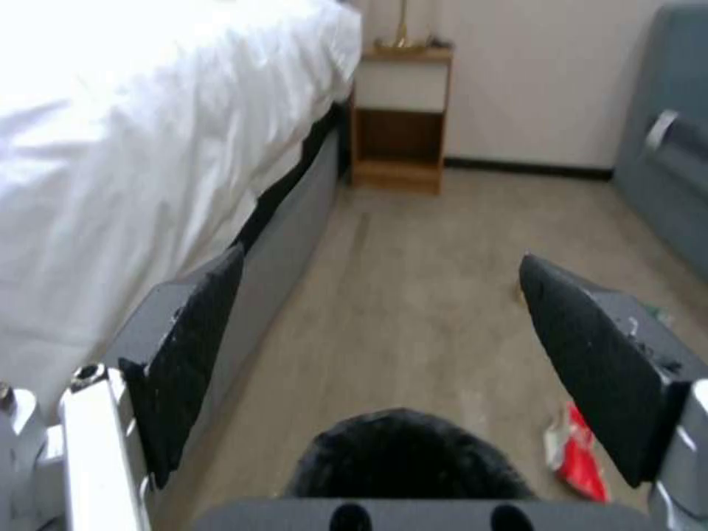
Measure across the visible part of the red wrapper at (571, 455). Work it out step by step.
Real size ≈ 9.0 cm
Endpoints: (545, 462), (593, 450)
Size in pixels = sqrt((593 - 545)^2 + (462 - 450)^2) = 49 px
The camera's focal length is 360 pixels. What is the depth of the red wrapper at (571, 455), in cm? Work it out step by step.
Distance = focal length * real size / size in pixels = 360 * 9.0 / 49 = 66.1 cm
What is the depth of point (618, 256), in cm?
123.6
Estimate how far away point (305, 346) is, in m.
0.896
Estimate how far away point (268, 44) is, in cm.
73.1
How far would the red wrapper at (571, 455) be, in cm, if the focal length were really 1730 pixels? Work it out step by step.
Distance = focal length * real size / size in pixels = 1730 * 9.0 / 49 = 317.8 cm
